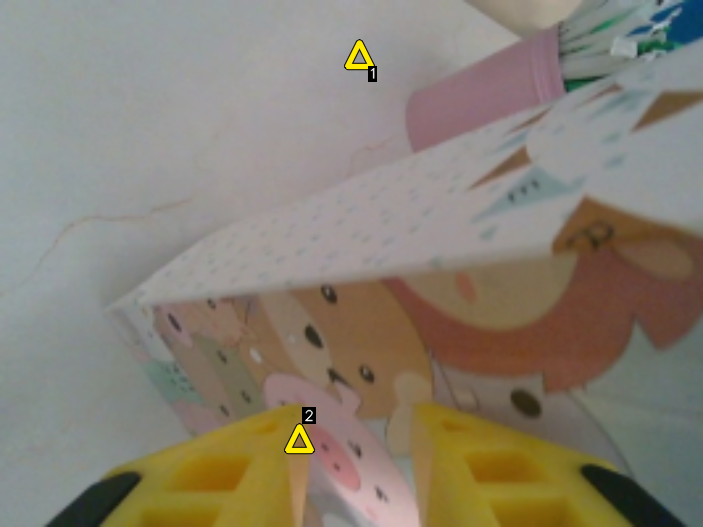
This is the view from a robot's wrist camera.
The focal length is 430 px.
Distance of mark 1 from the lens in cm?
41.5 cm
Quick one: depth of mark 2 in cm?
8.3 cm
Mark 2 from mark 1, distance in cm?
40.7 cm
